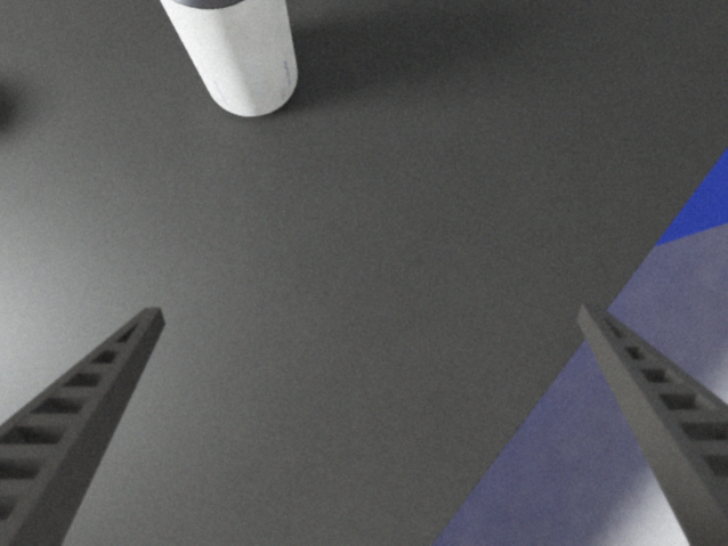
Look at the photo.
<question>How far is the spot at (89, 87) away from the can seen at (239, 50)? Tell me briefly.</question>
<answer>About 15.2 centimetres.</answer>
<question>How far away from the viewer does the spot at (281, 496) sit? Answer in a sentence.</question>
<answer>It's about 31.6 centimetres away.</answer>
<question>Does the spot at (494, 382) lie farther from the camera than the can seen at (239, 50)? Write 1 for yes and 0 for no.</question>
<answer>1</answer>
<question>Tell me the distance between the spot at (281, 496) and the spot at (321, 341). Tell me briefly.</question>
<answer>Around 10.3 centimetres, point to point.</answer>
